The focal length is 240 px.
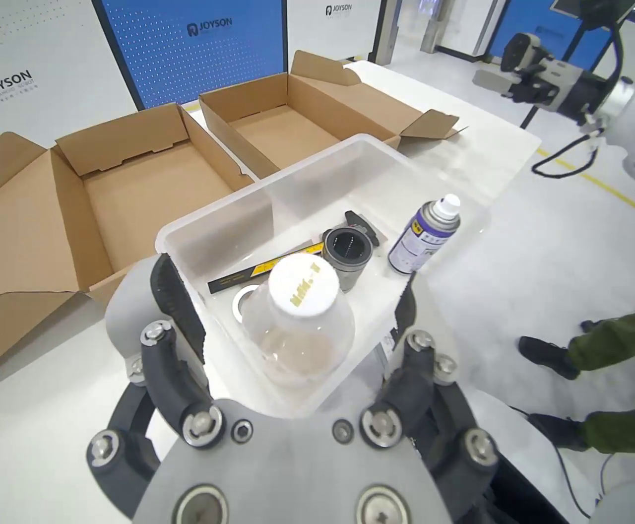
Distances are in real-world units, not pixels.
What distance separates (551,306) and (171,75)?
298.2cm

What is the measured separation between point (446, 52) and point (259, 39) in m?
3.468

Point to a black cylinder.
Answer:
(347, 254)

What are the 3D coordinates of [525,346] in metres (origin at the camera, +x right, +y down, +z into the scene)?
(0.956, 0.346, 0.954)

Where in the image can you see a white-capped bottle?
(302, 317)

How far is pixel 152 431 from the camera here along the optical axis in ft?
0.703

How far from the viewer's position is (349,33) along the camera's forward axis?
2782 mm

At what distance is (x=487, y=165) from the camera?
46.7 centimetres

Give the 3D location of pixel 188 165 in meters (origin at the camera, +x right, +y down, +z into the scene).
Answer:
(-0.202, -0.179, 0.421)

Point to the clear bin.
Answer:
[258,191]

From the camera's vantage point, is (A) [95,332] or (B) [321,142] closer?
(A) [95,332]

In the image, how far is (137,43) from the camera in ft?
5.078

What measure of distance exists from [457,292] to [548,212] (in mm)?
1088

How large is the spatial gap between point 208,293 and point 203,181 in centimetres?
21.6

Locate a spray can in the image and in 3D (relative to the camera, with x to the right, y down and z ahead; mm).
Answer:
(424, 235), at (132, -31, 251)

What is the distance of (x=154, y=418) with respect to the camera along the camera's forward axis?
8.67 inches

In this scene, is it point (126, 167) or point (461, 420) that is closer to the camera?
point (461, 420)

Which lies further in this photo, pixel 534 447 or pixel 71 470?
pixel 534 447

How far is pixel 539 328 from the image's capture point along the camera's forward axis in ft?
3.376

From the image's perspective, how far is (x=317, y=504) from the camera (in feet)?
0.153

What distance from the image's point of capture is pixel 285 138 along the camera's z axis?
482mm
